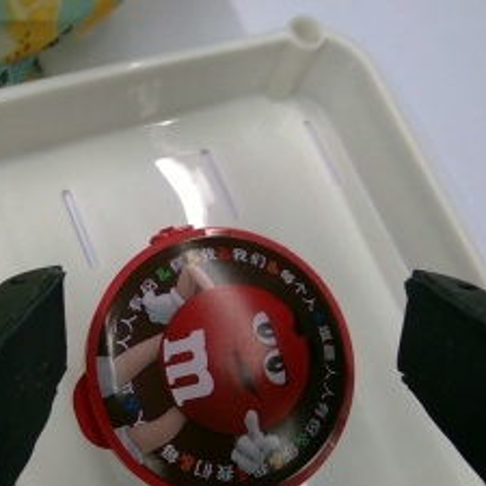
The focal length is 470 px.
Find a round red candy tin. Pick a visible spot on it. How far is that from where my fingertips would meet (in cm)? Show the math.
Where the fingertips would meet: at (224, 286), depth ≈ 11.2 cm
Round red candy tin: at (214, 394), depth ≈ 10.4 cm
Ahead = object depth - fingertip depth = 10.4 - 11.2 = -0.8 cm
Right of the fingertips ≈ -0.3 cm
Down from the fingertips ≈ 2.4 cm
Straight-line distance = √(ahead² + right² + down²) = √((-0.8)² + (-0.3)² + 2.4²) = 2.5 cm
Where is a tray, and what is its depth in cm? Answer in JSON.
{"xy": [243, 135], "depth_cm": 21.9}
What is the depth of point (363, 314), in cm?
20.5
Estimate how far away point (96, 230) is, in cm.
19.1
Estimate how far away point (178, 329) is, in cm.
10.7
